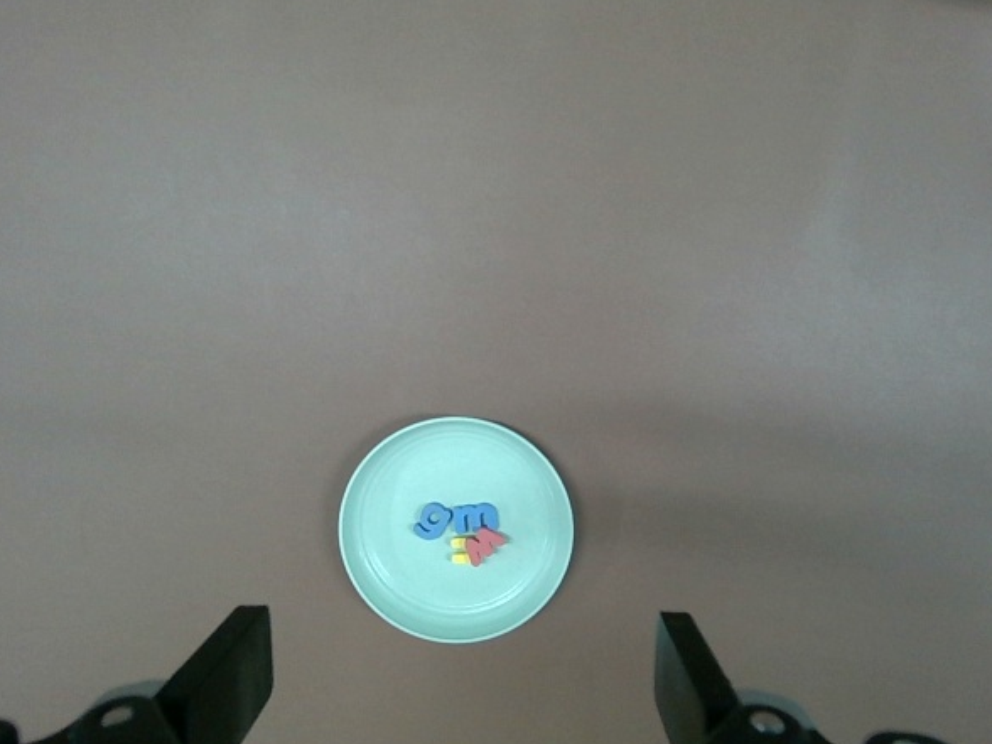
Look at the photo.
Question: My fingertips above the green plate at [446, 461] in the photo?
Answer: no

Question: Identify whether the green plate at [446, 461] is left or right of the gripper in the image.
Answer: left

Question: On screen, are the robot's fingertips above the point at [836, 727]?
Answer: yes

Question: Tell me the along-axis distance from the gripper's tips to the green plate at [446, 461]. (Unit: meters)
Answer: 0.404 meters

